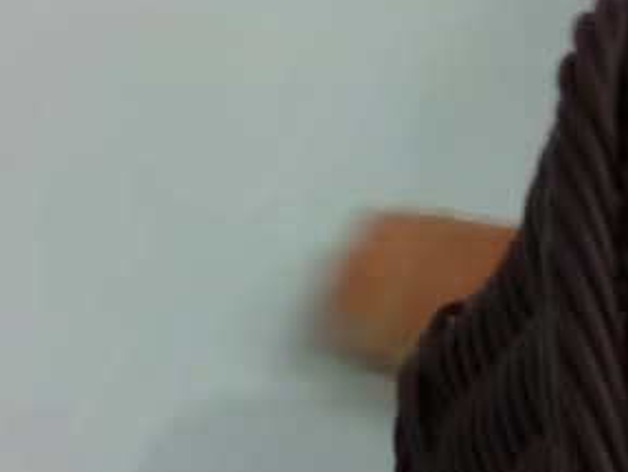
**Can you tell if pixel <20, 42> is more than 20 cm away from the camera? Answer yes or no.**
Yes

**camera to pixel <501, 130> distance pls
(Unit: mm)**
Looks like 450 mm.

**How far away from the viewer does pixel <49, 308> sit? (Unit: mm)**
385 mm, roughly.

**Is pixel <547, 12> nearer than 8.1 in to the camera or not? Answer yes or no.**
No

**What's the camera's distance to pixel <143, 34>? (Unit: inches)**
17.3 in or so.

